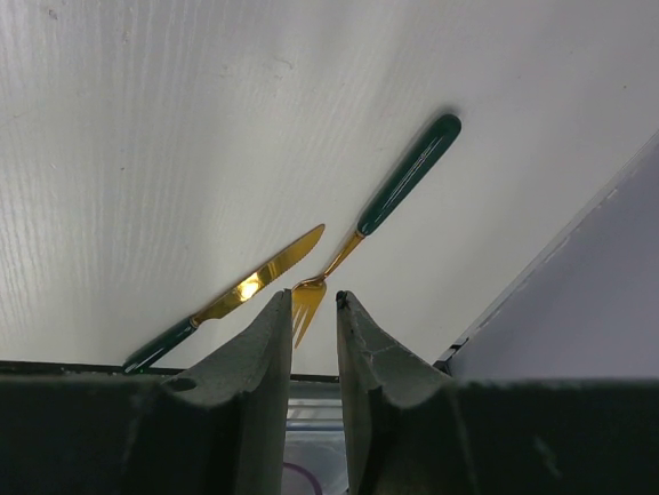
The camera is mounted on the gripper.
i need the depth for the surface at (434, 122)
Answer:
about 0.22 meters
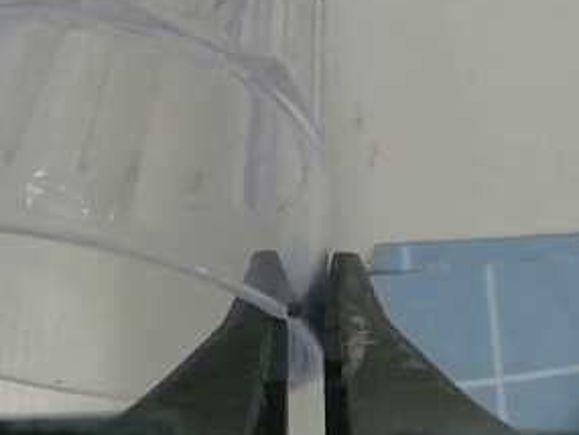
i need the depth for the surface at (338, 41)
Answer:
about 0.31 meters
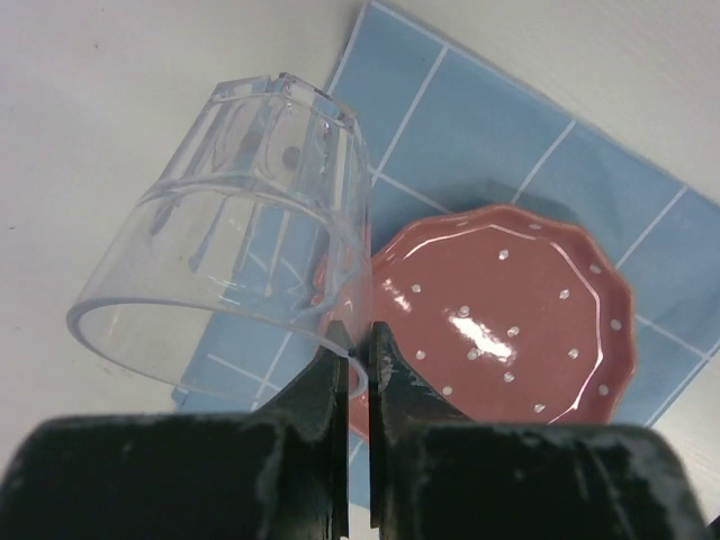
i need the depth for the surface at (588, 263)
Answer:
about 0.26 meters
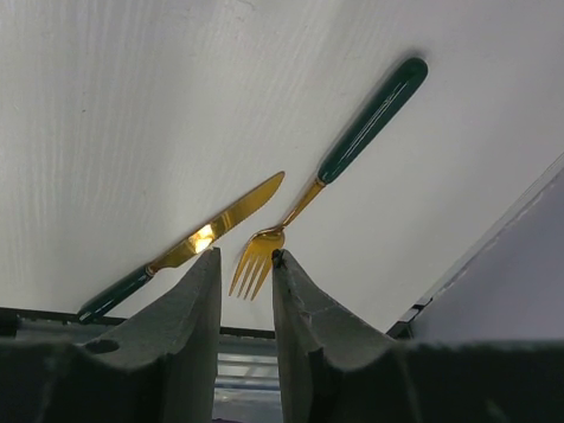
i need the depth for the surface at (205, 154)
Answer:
about 0.25 meters
